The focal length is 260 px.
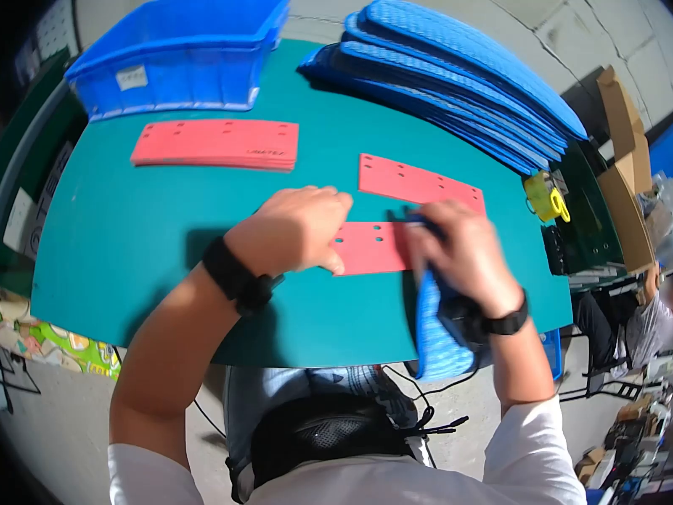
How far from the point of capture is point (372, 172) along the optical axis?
1.099 ft

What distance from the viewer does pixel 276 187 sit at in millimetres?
302

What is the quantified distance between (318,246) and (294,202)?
0.043 metres

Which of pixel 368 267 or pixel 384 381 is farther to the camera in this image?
pixel 384 381

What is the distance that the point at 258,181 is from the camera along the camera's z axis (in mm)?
295

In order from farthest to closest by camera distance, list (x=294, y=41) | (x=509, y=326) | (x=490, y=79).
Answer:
1. (x=294, y=41)
2. (x=490, y=79)
3. (x=509, y=326)

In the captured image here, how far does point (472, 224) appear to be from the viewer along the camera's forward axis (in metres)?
0.221

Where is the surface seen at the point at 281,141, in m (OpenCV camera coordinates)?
(-0.070, -0.136, 0.291)

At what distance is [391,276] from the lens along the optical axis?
295 mm

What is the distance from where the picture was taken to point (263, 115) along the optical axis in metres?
0.330

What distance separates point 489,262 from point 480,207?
0.201 metres

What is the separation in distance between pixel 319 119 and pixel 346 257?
0.217 m

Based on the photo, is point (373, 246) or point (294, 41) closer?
point (373, 246)

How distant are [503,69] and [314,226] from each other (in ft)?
1.214

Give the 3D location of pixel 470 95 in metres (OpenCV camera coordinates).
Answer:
(0.210, -0.258, 0.321)

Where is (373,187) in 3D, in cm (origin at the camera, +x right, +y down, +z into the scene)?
(4.8, -8.5, 32.7)

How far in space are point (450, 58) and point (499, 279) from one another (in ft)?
1.011

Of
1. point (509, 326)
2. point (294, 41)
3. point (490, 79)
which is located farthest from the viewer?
point (294, 41)

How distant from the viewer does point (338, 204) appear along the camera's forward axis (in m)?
0.229

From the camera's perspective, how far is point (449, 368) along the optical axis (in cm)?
28.3

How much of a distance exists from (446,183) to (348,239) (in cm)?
19.6

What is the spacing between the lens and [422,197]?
1.137ft

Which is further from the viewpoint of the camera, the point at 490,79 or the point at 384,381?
the point at 384,381
